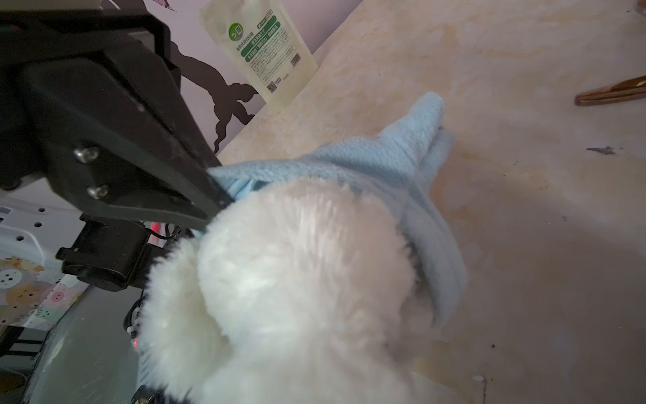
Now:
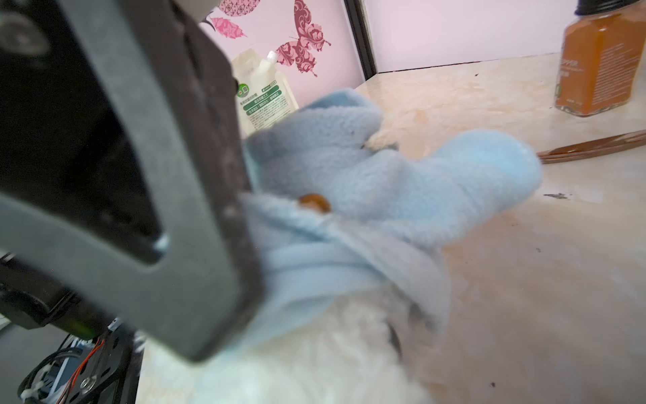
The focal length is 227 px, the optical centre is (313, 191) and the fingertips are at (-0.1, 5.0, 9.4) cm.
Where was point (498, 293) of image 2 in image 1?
[511, 264]
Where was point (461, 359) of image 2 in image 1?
[467, 322]
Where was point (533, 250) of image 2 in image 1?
[557, 218]
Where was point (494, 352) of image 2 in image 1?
[499, 319]
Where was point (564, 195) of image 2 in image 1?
[612, 149]
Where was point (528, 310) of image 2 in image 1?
[539, 282]
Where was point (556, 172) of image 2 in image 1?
[610, 117]
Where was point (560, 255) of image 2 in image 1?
[587, 225]
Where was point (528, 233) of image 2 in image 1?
[555, 198]
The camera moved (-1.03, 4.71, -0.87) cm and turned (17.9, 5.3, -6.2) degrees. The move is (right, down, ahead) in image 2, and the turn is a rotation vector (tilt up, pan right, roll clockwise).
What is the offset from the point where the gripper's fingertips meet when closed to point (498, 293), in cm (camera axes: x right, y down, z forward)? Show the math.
In image 1: (511, 264)
Lens distortion: small
Corrected for the turn = (511, 264) rotated by (-17.9, -5.3, 6.2) degrees = (494, 368)
Shift in y = 368 - 293 = 75 px
Pixels from centre = 368 - 191 = 177 px
Depth = (focal length · move down - pixels from centre · move ahead) / shift = (227 · 4.71 - 177 · (-0.87)) / 75 = (1069.17 - (-153.99)) / 75 = 1223.16 / 75 = 16.3 cm
Right of the camera ≈ 13.3 cm
Down from the camera ≈ 6.9 cm
Offset = (right, down, depth) - fingertips = (13.3, 6.9, 16.3) - (-0.1, 5.0, 9.4) = (13.4, 1.9, 6.9) cm
If I closed now, would that point be between the fingertips? no
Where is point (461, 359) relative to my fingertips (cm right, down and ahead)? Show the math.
In image 1: (467, 322)
Lens distortion: small
Corrected for the turn = (467, 322) rotated by (-17.9, -5.3, 6.2) degrees = (455, 449)
Shift in y = 449 - 359 = 90 px
Pixels from centre = 449 - 191 = 258 px
Depth = (focal length · move down - pixels from centre · move ahead) / shift = (227 · 4.71 - 258 · (-0.87)) / 90 = (1069.17 - (-224.46)) / 90 = 1293.63 / 90 = 14.4 cm
Right of the camera ≈ 9.4 cm
Down from the camera ≈ 10.0 cm
Offset = (right, down, depth) - fingertips = (9.4, 10.0, 14.4) - (-0.1, 5.0, 9.4) = (9.5, 5.0, 5.0) cm
If I closed now, would that point be between the fingertips? no
